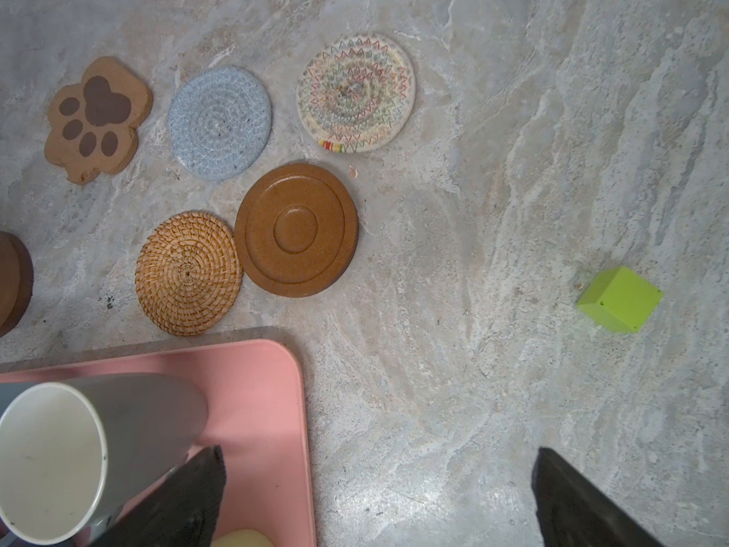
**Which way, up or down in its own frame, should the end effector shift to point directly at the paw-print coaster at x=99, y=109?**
up

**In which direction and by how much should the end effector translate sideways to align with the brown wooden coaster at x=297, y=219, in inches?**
left 2.7 in

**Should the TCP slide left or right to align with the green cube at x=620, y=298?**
right

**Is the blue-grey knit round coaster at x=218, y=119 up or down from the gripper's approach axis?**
up

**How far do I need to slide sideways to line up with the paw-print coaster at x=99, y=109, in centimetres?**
left 29.0 cm

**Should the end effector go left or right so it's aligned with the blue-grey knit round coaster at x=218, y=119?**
left

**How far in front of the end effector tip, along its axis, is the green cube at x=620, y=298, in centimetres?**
about 11.8 cm

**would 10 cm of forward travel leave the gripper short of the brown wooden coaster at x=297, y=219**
yes

